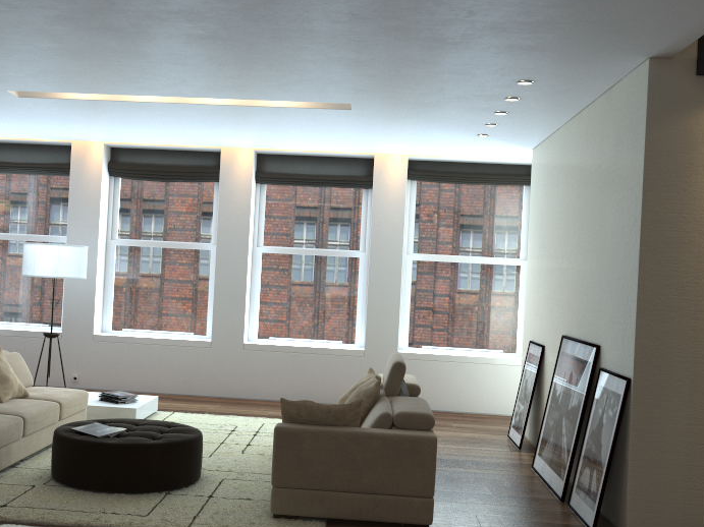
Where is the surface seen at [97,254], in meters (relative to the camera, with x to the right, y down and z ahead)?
(-3.09, -0.11, 10.82)

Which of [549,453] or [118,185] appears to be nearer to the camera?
[549,453]

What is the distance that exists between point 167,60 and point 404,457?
126 inches

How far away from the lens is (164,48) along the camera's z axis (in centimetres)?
600

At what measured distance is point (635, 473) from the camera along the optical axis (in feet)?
18.7

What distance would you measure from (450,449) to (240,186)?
4.24 m

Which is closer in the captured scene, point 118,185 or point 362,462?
point 362,462

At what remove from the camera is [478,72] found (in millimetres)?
6347

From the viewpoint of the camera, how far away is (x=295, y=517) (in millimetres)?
5539

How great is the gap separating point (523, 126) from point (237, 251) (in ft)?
12.9

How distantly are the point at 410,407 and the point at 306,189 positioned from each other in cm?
564

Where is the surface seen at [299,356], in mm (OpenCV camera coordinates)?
(-634, 1113, 10752)

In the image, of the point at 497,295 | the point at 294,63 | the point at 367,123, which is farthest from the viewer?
the point at 497,295

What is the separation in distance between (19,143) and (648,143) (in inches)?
320

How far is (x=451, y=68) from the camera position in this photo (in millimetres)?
6256

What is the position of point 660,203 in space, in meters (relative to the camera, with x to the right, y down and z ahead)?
(1.92, -0.37, 5.74)

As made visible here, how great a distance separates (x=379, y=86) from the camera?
694 cm

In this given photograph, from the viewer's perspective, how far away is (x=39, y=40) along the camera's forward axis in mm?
5910

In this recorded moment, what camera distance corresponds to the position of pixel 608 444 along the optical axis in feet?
19.2

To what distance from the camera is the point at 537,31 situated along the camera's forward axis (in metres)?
5.26

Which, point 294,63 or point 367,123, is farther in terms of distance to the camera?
point 367,123

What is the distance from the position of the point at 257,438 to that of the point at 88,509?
279 cm

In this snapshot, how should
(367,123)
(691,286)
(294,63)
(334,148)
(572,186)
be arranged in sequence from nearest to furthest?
(691,286)
(294,63)
(572,186)
(367,123)
(334,148)
